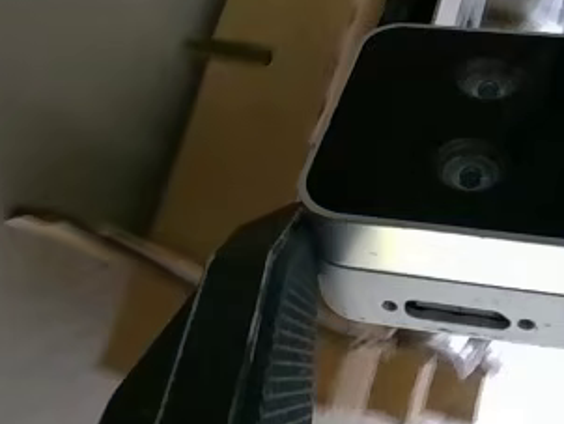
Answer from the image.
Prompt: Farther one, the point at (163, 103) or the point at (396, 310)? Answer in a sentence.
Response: Of the point at (163, 103) and the point at (396, 310), the more remote from the camera is the point at (163, 103).

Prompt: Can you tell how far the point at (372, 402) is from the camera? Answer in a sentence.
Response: Seen from the camera, the point at (372, 402) lies at a depth of 20.5 centimeters.

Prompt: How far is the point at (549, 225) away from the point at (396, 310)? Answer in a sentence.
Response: The 3D distance between the point at (549, 225) and the point at (396, 310) comes to 2.7 centimeters.

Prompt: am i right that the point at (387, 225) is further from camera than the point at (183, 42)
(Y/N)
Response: N.

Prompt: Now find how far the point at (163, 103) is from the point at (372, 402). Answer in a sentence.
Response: The distance separating the point at (372, 402) and the point at (163, 103) is roughly 9.9 centimeters.

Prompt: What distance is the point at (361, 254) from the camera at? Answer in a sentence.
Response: The camera's distance to the point at (361, 254) comes out to 9.6 centimeters.

